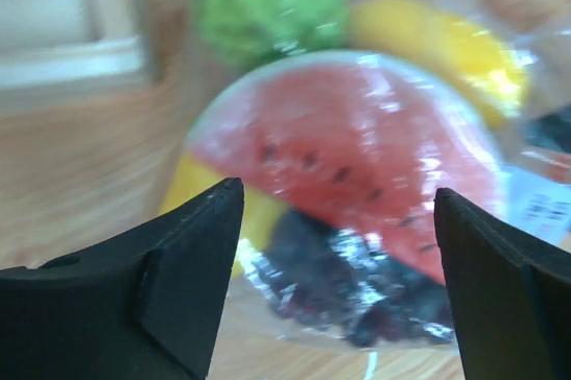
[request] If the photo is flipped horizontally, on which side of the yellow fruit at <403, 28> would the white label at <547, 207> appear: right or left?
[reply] left
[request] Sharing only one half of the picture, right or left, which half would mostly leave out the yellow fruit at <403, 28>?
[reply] left
